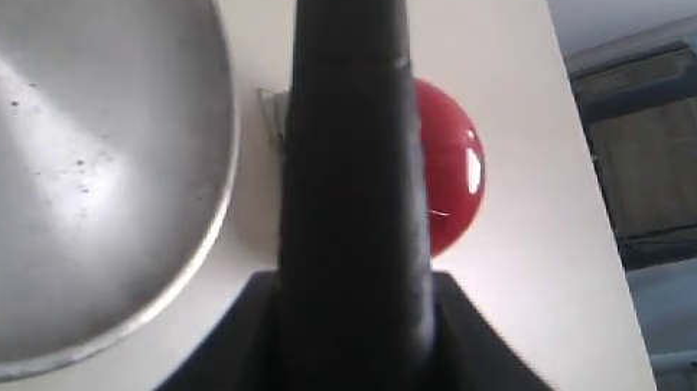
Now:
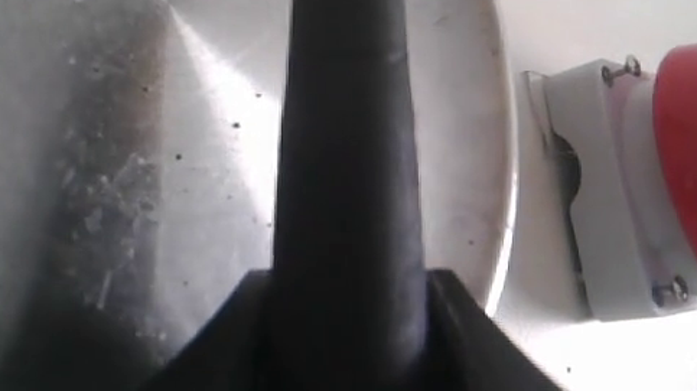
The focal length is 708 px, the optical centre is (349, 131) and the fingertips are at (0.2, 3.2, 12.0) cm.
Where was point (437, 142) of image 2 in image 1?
[179, 129]
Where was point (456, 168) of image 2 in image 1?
[192, 147]
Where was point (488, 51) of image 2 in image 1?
[220, 68]
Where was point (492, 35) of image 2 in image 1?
[222, 56]
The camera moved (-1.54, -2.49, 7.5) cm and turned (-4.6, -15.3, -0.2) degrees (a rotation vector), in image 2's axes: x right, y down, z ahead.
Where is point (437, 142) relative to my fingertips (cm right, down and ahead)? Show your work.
In image 1: (179, 129)
Lens distortion: small
With the camera's turn undone = (179, 129) rotated by (4.6, 15.3, 0.2) degrees = (371, 72)
Parallax in y = 72 - 142 = -70 px
Pixels from centre = 72 - 131 = -59 px
Depth = (focal length × move down - pixels from centre × move ahead) / parallax = (708 × (-2.49) - (-59) × 7.5) / (-70) = (-1762.92 - (-442.5)) / (-70) = -1320.42 / (-70) = 18.9 cm
Right of the camera = (x - centre x) × depth / focal length = (437 - 349) × 18.9 / 708 = 2.3 cm
Down from the camera = (y - centre y) × depth / focal length = (142 - 131) × 18.9 / 708 = 0.3 cm
Offset = (right, down, depth) - fingertips = (2.3, 0.3, 18.9) - (0.2, 3.2, 12.0) = (2.1, -2.9, 6.9) cm
Between the fingers? no
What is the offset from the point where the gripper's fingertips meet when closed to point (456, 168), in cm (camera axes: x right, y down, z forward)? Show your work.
In image 1: (192, 147)
Lens distortion: small
With the camera's turn undone = (192, 147) rotated by (4.6, 15.3, 0.2) degrees = (384, 90)
Parallax in y = 90 - 168 = -78 px
Pixels from centre = 90 - 131 = -41 px
Depth = (focal length × move down - pixels from centre × move ahead) / parallax = (708 × (-2.49) - (-41) × 7.5) / (-78) = (-1762.92 - (-307.5)) / (-78) = -1455.42 / (-78) = 18.7 cm
Right of the camera = (x - centre x) × depth / focal length = (456 - 349) × 18.7 / 708 = 2.8 cm
Down from the camera = (y - centre y) × depth / focal length = (168 - 131) × 18.7 / 708 = 1.0 cm
Offset = (right, down, depth) - fingertips = (2.8, 1.0, 18.7) - (0.2, 3.2, 12.0) = (2.6, -2.2, 6.7) cm
Between the fingers? no
